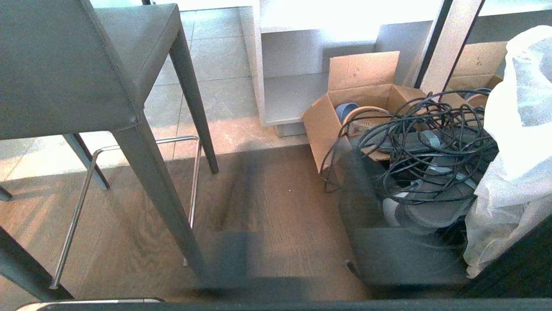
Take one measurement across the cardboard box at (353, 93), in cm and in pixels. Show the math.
True size ≈ 37.5 cm
Edges: (305, 128), (397, 63)
Size in pixels = √((397 - 305)² + (128 - 63)²) = 113 px
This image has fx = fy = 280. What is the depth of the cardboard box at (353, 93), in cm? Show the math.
Distance = focal length · true size / size in pixels = 280 · 37.5 / 113 = 92.9 cm
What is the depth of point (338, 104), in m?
1.00
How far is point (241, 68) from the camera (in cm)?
155.8
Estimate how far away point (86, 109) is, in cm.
33.8
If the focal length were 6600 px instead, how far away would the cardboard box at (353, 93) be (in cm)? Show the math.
Distance = focal length · true size / size in pixels = 6600 · 37.5 / 113 = 2190.3 cm
